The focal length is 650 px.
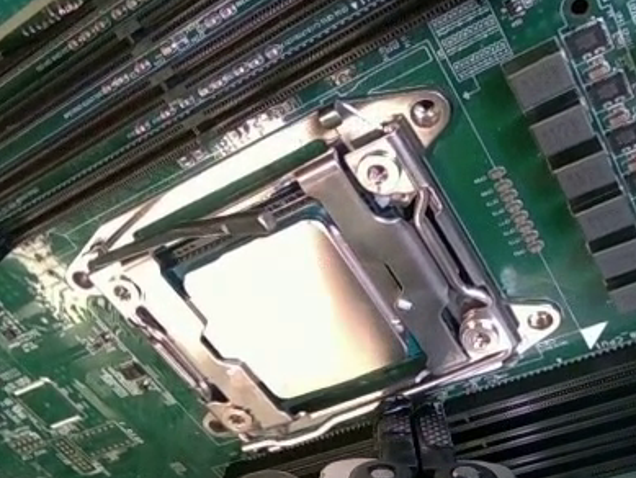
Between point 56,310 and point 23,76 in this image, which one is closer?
point 23,76

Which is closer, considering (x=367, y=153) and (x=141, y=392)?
(x=367, y=153)

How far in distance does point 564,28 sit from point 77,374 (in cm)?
15.2

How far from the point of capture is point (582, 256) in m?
0.133

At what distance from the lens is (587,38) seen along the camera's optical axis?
0.109m

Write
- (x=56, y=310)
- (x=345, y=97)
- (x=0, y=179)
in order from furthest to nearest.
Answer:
(x=56, y=310) > (x=0, y=179) > (x=345, y=97)

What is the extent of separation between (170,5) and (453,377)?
0.102m

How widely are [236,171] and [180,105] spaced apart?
17mm

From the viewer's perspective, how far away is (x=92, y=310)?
168 millimetres

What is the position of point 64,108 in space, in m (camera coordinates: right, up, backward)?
(-0.052, 0.027, -0.134)

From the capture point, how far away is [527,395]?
0.500 feet

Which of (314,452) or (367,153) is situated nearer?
(367,153)

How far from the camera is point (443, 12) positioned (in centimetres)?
10.9

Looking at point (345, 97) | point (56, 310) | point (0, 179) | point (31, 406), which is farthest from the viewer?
point (31, 406)

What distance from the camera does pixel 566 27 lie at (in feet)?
0.357

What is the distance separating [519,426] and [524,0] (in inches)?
4.05

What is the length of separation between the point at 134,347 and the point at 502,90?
114 mm

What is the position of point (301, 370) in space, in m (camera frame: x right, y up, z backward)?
(-0.004, -0.031, -0.155)

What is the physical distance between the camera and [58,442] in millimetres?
203

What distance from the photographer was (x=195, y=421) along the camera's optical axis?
185 mm

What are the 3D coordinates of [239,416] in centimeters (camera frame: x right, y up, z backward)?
(-2.0, -4.7, -17.2)

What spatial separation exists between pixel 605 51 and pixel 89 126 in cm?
10.1

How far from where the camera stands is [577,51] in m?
0.110
